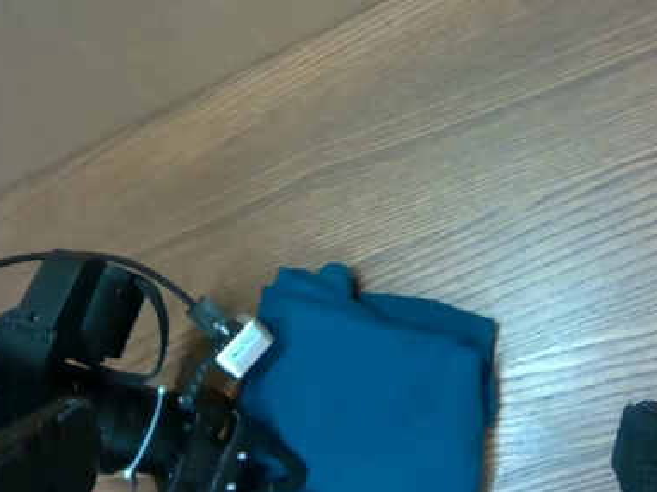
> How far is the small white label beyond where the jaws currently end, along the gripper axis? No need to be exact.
260 mm
